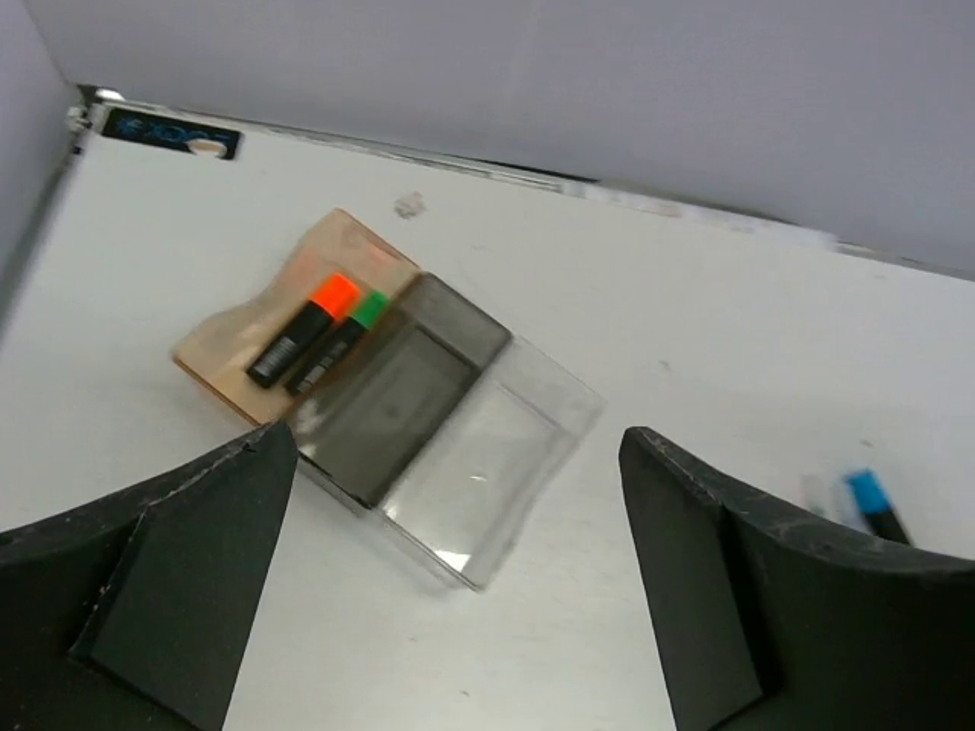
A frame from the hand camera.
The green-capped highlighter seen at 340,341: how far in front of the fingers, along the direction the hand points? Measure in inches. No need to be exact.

9 in

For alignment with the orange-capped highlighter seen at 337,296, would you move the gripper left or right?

left

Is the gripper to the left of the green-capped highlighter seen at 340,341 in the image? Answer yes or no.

no

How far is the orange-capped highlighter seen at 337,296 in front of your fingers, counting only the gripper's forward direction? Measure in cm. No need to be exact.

25 cm

